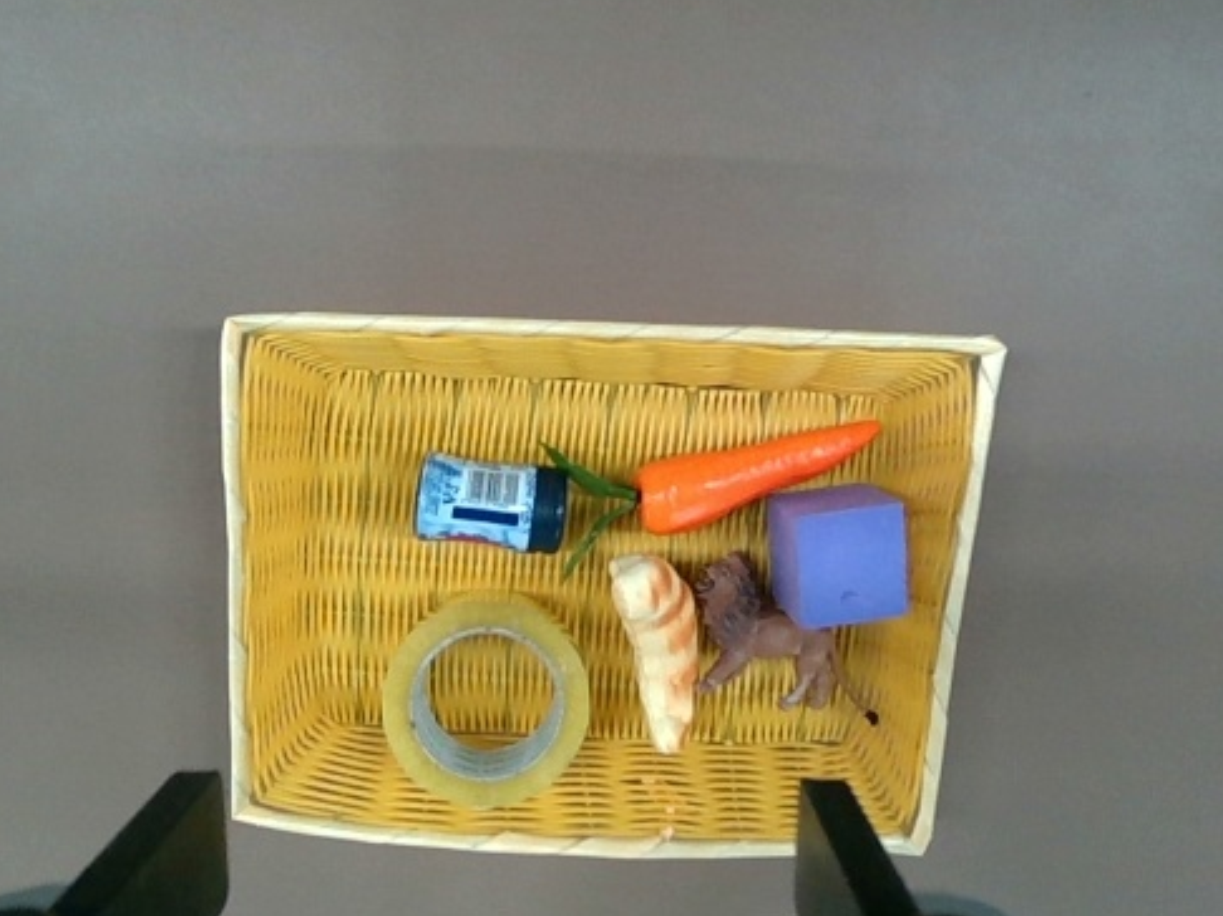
Prompt: If you counted objects on each side of the photo's vertical midline, which side's count, right or left, would include the yellow basket at pixel [335, 403]?
Response: Left.

Prompt: Is it a mistake to think the yellow basket at pixel [335, 403] is smaller in real life than the tape?
Response: Yes.

Prompt: In a smallest-to-largest lineup, would putting the yellow basket at pixel [335, 403] after the tape be a mistake?
Response: No.

Prompt: Does dragging the yellow basket at pixel [335, 403] leftward take it away from the middle of the image?
Response: Yes.

